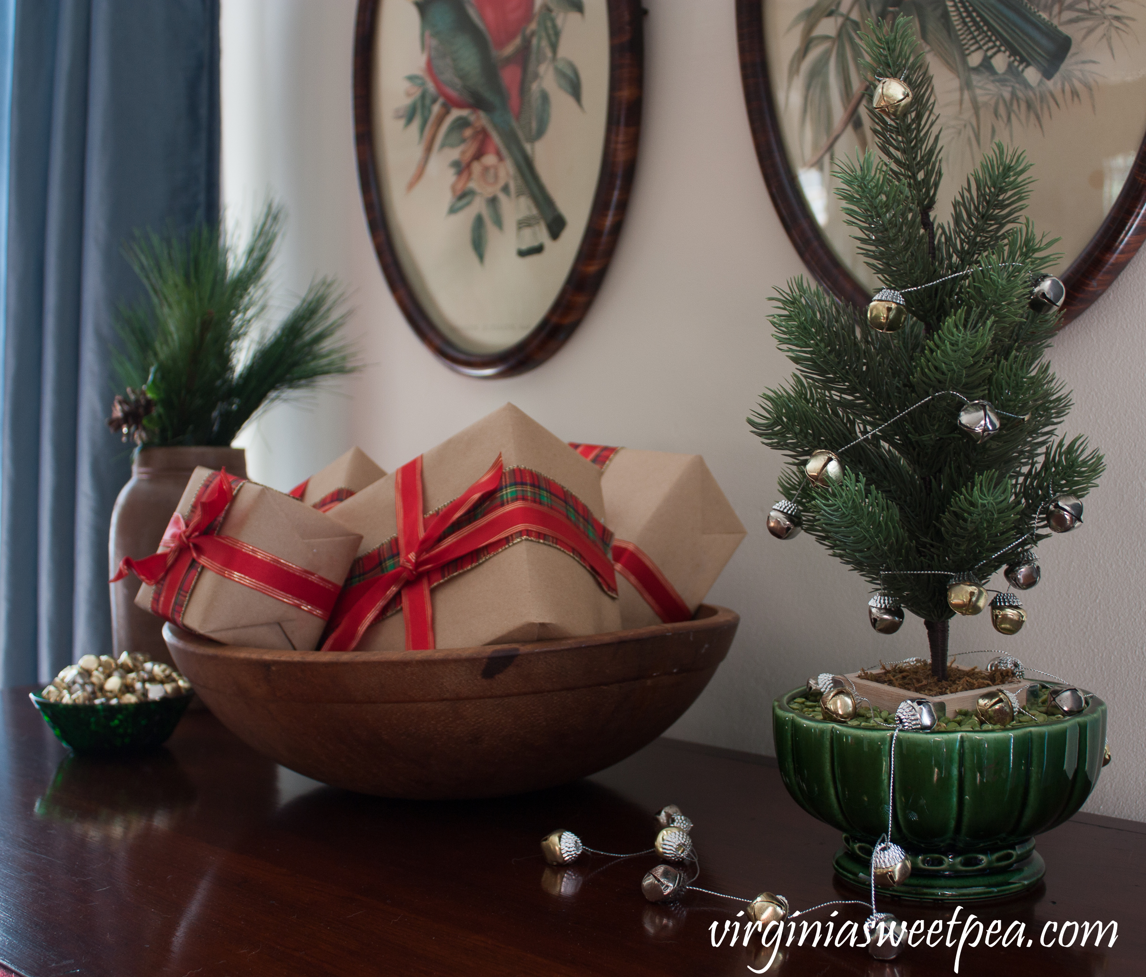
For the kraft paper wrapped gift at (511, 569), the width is 17.7 centimetres.
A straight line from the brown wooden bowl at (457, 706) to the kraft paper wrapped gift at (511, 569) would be 9.6 centimetres long.
